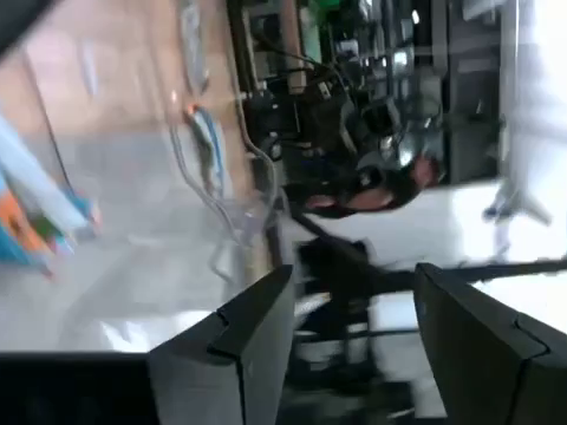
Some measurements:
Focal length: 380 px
1. How far into the scene is pixel <386, 246>, counting from the camera? Give it in mm.
3319 mm
2. What is the depth value of pixel <508, 119>? Give it in mm.
2811 mm
3. Does pixel <392, 128> lie farther from the camera than pixel <523, 113>? (Y/N)
N
4. Can you tell how far pixel <52, 110> is from the camera? Give it in mm.
268 mm
5. Which of the two, pixel <189, 213> or pixel <267, 256>, is further from the camera?
pixel <267, 256>
6. How far apart are pixel <189, 213> and pixel <392, 128> in real space, point to point? Give it in mm.
327 mm
